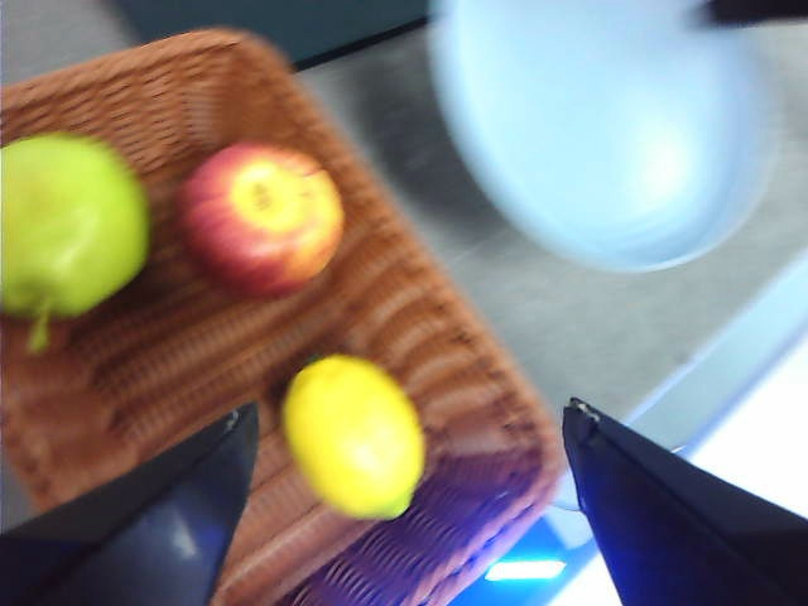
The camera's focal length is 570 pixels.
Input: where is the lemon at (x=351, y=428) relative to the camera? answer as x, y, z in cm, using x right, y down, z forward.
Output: (-2.7, 5.5, 25.2)
